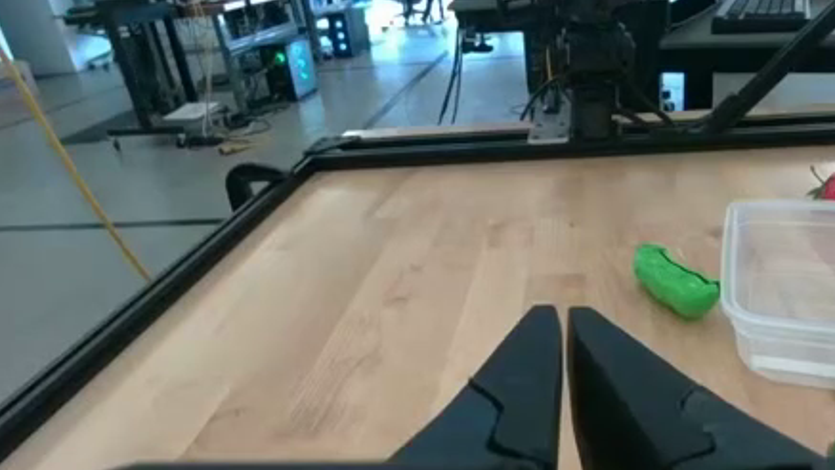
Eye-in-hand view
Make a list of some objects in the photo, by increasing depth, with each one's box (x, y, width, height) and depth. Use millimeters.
1. green toy cucumber: [634, 243, 86, 76]; 420 mm
2. computer tower: [260, 38, 57, 63]; 4461 mm
3. computer tower: [315, 4, 56, 53]; 4919 mm

